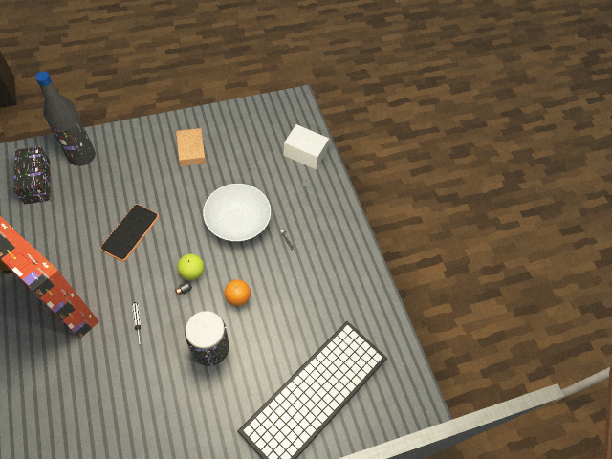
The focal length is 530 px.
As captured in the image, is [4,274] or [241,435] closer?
[241,435]

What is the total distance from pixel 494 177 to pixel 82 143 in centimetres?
190.9

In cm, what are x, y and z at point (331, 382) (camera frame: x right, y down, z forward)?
(5.8, 34.8, 121.6)

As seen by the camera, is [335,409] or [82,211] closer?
[335,409]

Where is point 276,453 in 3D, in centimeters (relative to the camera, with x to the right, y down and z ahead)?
(-6.2, 47.9, 113.7)

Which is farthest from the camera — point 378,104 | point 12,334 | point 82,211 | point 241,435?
point 378,104

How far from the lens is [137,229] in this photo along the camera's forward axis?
1.39 meters

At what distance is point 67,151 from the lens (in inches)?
56.05

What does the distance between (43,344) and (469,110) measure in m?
2.31

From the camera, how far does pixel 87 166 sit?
148.0 centimetres

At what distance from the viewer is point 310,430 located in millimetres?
1162

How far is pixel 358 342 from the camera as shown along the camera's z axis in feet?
4.15

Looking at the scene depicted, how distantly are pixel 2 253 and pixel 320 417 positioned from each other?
2.407 feet

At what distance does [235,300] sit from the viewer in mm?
1266

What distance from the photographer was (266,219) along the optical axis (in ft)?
4.56

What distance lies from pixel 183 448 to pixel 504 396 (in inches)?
55.11

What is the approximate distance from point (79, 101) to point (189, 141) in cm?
144.3

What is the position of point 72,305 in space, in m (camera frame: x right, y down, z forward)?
(-0.496, 0.161, 1.129)

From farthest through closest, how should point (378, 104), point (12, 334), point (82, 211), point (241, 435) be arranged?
1. point (378, 104)
2. point (82, 211)
3. point (12, 334)
4. point (241, 435)

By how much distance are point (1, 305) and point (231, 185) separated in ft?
2.05

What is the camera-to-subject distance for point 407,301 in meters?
2.24

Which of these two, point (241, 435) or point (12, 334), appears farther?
point (12, 334)

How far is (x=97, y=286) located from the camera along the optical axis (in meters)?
1.31
